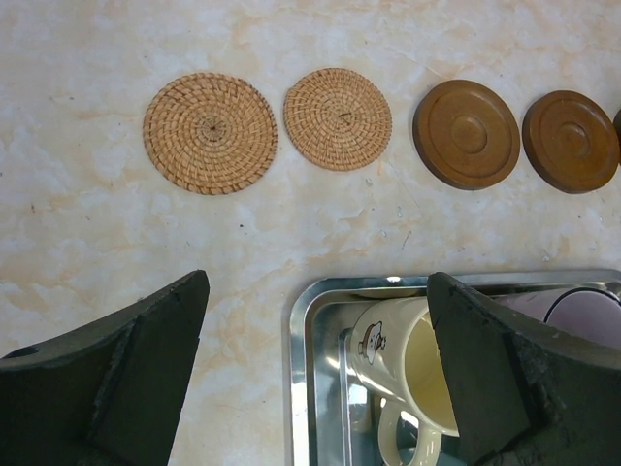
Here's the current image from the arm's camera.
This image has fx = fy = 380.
The distance from the fingertips to the wooden coaster located at (464,128) is 0.281 metres.
The gripper's remaining advance to be level with the woven coaster located at (210,136) is 0.178 metres.
In the left-right direction, the woven coaster located at (210,136) is displaced from the claw by 0.089 metres to the left.
